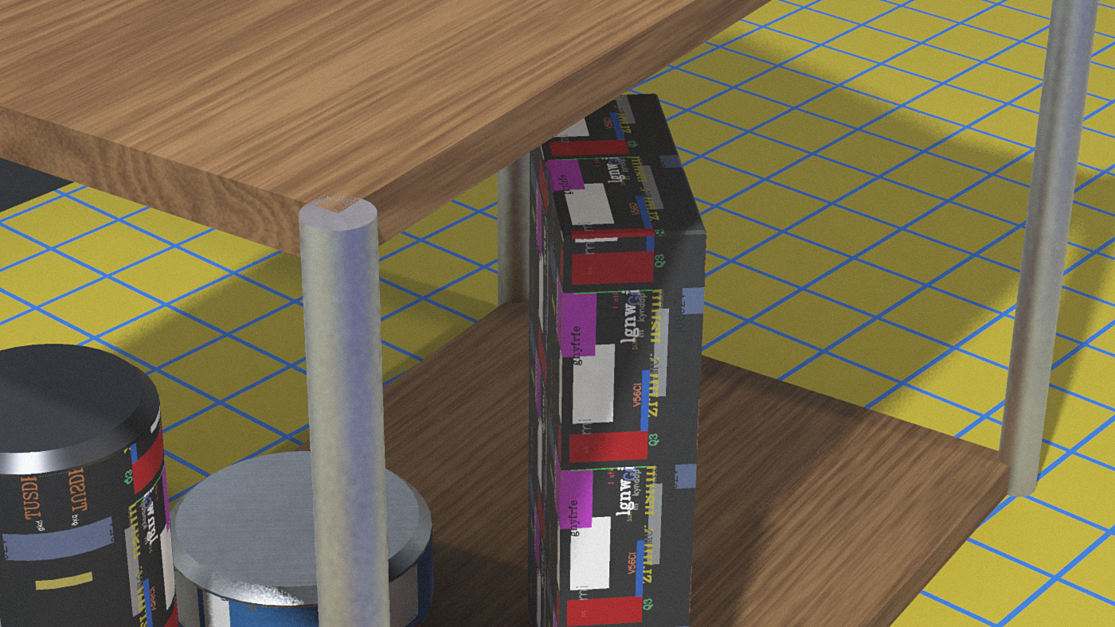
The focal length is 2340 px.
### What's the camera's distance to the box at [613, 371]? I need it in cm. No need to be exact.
~62 centimetres

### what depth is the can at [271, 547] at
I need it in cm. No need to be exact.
~73 centimetres

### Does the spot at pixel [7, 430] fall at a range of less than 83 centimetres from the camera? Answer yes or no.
yes

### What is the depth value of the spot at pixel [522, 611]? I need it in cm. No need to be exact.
~76 centimetres

